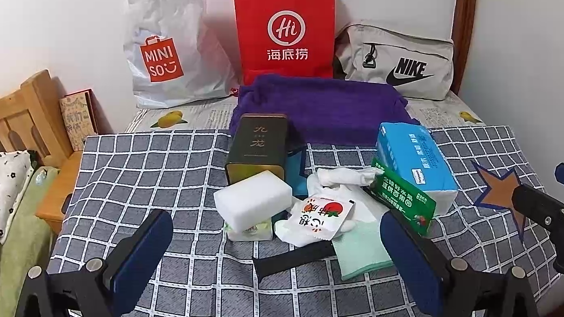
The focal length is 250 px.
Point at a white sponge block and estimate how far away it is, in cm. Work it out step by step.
Pixel: (257, 197)
Opposite edges: (221, 215), (286, 183)
Size in the image = √((286 - 221)² + (215 - 183)²) = 72 px
True size ≈ 8.5 cm
Distance = focal length · true size / size in the image = 250 · 8.5 / 72 = 29.5 cm
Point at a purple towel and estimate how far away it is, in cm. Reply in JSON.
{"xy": [325, 110], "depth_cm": 52.7}
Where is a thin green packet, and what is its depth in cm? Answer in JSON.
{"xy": [390, 187], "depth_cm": 29.7}
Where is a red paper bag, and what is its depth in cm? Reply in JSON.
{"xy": [284, 18], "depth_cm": 51.4}
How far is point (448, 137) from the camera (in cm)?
42.8
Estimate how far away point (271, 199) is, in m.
0.278
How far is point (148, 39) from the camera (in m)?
0.434
